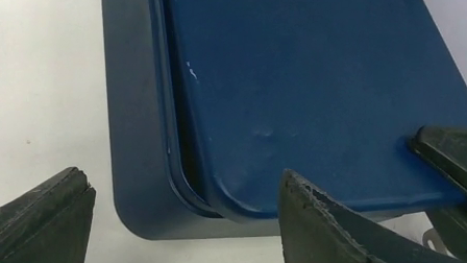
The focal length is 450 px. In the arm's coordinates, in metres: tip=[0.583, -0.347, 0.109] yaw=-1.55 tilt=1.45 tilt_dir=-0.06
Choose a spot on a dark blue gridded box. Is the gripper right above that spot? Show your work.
Dark blue gridded box: at (281, 67)
Spot straight below the gripper: (80, 238)
Error right in the image ≈ 0.062 m
Error up in the image ≈ 0.077 m
Image right, in the arm's axes = (cos(yaw), sin(yaw)) = (cos(-1.55), sin(-1.55)) = (0.021, -1.000)
Image up, in the arm's axes = (-sin(yaw), cos(yaw)) = (1.000, 0.021)
Move = error right * image right + error up * image up = 0.062 * (0.021, -1.000) + 0.077 * (1.000, 0.021) = (0.078, -0.060) m
Goal = tip + move = (0.583, -0.347) + (0.078, -0.060) = (0.661, -0.407) m
Length of the move = sqrt(0.078^2 + (-0.060)^2) = 0.098 m
Lined up (within 0.02 m)? 0.098 >= 0.02, so no
